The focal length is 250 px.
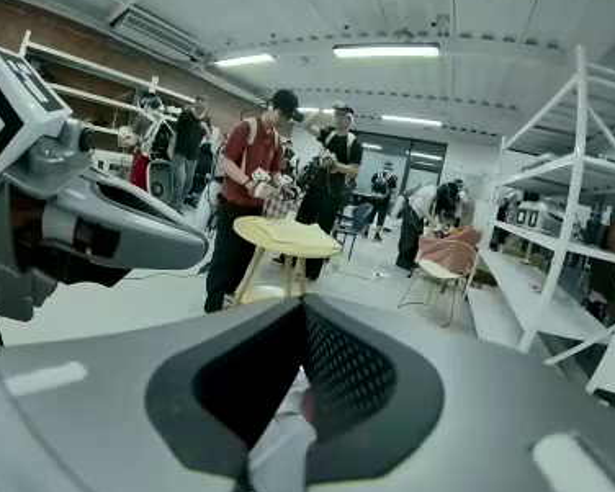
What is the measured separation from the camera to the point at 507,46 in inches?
56.57

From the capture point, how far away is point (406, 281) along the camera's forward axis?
2.944 meters

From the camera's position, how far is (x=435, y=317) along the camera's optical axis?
2210mm

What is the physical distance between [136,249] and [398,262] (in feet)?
11.941

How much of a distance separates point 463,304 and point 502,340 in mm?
956

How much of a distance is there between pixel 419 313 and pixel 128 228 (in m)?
2.520

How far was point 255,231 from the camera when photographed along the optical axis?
3.887 ft

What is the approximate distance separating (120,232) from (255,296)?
139.0 cm

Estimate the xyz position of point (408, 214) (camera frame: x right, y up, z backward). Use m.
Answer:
(1.398, 0.390, -3.277)

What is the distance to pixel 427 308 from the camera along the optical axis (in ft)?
7.805

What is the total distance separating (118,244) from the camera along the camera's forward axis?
122 millimetres

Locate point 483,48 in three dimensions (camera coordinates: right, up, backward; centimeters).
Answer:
(177.0, 180.7, -156.8)

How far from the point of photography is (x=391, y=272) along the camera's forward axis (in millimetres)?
3175

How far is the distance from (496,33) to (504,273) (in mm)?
2233

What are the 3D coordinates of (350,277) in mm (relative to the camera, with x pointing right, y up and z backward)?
(483, -356, -2810)

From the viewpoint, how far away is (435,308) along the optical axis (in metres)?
2.400

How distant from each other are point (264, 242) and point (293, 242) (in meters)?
0.143

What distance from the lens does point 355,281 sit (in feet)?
8.854
